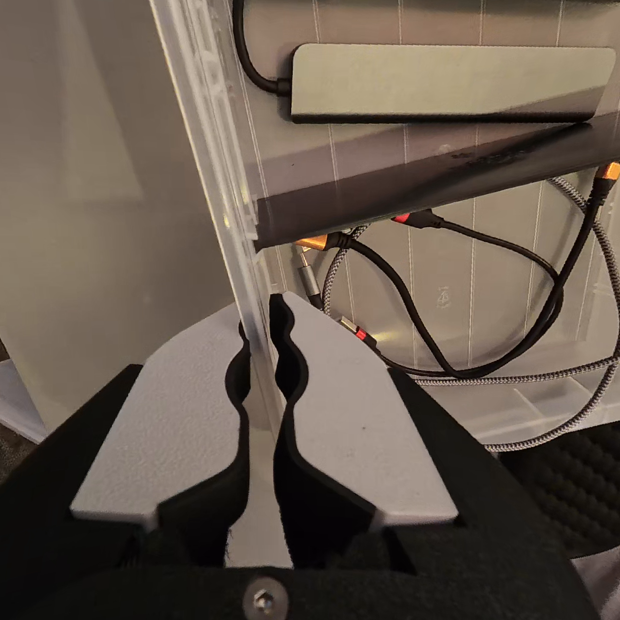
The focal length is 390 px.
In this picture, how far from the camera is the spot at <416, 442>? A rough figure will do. Somewhere near 3 in.
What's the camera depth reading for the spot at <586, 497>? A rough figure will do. That's 12 in.
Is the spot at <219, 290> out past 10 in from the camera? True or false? false
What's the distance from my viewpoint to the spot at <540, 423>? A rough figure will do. It's roughly 9 in from the lens.
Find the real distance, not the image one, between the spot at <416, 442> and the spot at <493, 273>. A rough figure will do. Estimated: 7 in.
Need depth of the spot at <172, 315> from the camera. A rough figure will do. I'd estimate 8 in.
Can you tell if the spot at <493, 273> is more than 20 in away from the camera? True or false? false
